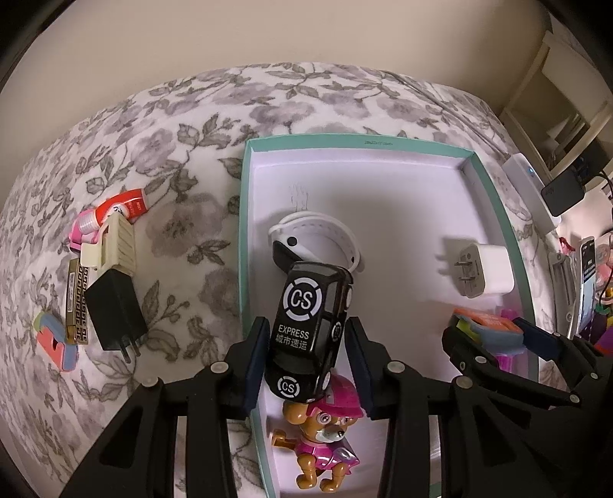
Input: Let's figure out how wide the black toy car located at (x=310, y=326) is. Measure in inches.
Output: around 1.2 in
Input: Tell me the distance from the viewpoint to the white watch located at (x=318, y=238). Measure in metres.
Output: around 0.170 m
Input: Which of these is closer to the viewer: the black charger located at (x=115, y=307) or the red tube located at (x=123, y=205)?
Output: the black charger
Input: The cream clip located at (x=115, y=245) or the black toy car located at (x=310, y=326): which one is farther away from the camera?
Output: the cream clip
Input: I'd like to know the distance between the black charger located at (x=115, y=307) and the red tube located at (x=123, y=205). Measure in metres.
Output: around 0.092 m
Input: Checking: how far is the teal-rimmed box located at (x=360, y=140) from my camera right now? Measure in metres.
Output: around 0.182 m
